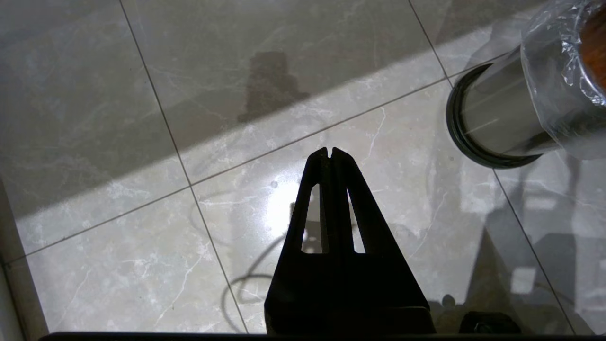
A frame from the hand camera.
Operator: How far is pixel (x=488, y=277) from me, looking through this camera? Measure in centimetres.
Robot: 63.1cm
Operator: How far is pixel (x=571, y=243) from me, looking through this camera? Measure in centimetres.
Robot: 63.8cm
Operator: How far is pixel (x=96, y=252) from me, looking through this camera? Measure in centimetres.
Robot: 64.8cm
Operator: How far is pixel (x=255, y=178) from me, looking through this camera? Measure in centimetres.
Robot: 66.0cm
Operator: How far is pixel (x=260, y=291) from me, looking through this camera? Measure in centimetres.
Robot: 63.4cm
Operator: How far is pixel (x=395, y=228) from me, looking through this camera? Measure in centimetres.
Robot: 64.5cm
